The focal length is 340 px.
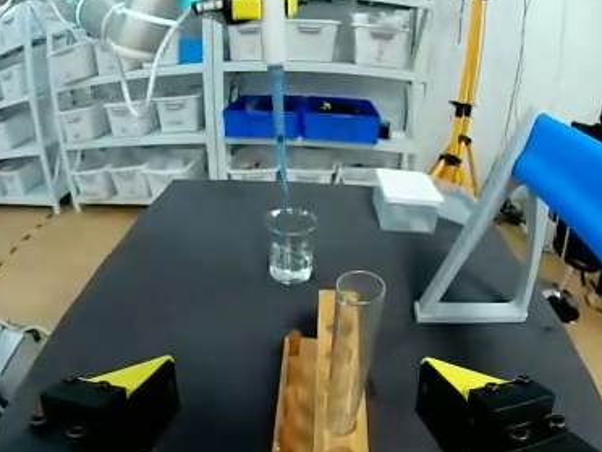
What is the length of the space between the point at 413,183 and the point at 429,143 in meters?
1.888

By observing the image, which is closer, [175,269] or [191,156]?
[175,269]

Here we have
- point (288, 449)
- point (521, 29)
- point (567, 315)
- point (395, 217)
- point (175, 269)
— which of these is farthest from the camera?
point (521, 29)

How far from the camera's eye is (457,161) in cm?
165.1

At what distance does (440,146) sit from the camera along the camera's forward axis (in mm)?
2279

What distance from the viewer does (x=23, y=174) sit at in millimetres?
2125

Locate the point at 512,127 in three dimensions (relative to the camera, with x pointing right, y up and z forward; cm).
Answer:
(158.1, 76.0, 213.9)

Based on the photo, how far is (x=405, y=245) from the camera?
53.8cm

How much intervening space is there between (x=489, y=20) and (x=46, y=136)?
3370mm

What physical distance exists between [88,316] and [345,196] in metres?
0.515

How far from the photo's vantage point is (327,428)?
7.56 inches

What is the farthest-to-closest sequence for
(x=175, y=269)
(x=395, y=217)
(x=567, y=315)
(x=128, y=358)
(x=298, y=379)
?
(x=567, y=315) → (x=395, y=217) → (x=175, y=269) → (x=128, y=358) → (x=298, y=379)

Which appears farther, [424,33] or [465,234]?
[424,33]

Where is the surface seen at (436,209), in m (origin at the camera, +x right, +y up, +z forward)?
(0.230, 0.029, 0.551)

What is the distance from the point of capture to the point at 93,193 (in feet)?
6.791

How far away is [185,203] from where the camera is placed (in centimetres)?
65.5

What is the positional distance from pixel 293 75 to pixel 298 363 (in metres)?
2.208

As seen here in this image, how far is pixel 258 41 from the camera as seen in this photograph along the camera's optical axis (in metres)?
1.630

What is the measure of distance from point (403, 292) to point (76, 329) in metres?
0.435

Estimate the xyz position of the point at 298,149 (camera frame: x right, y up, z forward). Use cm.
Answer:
(-1.5, 48.7, 215.2)

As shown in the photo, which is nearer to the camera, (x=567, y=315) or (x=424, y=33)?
(x=567, y=315)

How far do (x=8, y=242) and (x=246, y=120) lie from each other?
1946mm

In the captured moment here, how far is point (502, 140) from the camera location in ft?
7.251
